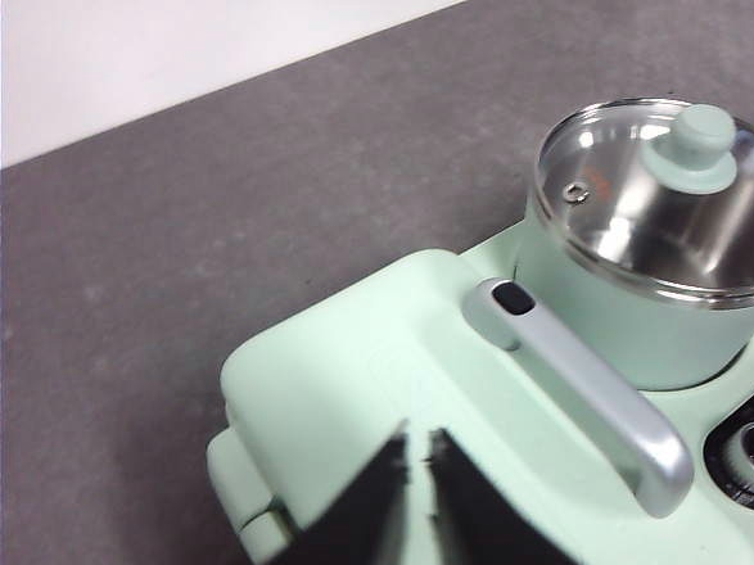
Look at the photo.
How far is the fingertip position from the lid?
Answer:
about 25.0 cm
